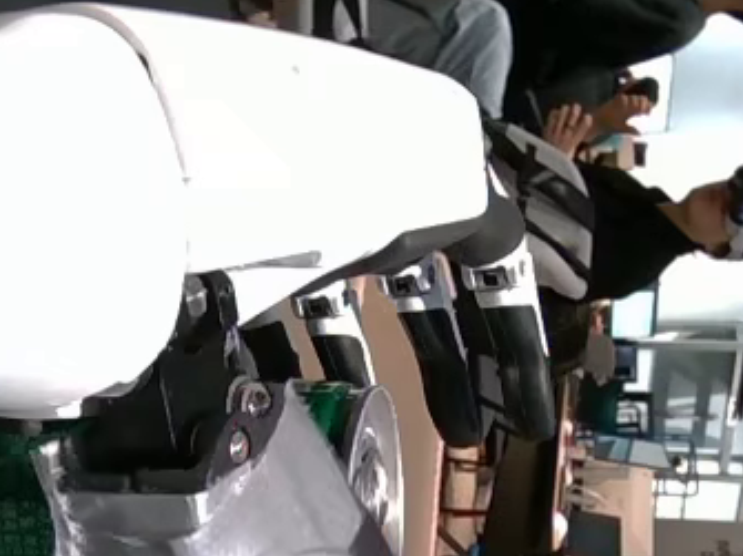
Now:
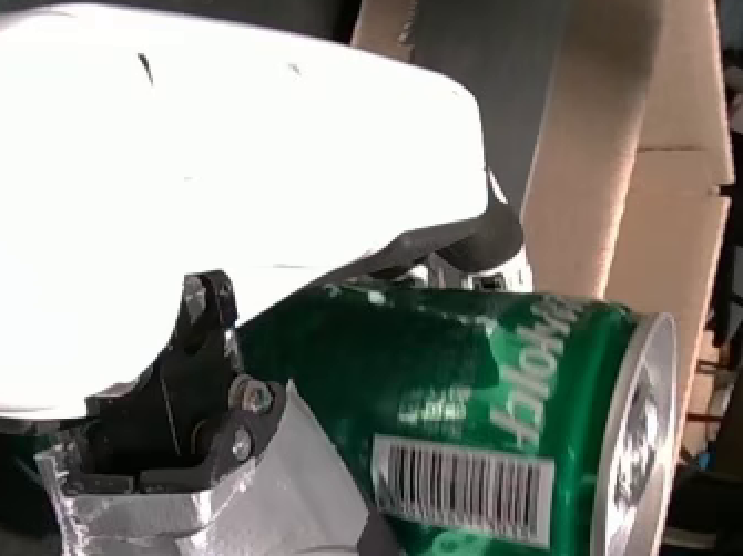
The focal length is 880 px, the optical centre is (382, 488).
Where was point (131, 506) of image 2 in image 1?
moved
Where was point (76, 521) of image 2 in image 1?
moved
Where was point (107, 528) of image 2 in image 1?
moved
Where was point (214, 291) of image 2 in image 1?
on the gripper
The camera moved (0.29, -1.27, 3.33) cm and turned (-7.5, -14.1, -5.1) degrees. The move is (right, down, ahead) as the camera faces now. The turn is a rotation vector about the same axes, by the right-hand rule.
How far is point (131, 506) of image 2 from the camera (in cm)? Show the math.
Same point in image 1: it moved, so can't triangulate
Depth ≈ 10.9 cm
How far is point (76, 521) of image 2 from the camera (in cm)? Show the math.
Same point in image 1: it moved, so can't triangulate
Depth ≈ 11.3 cm
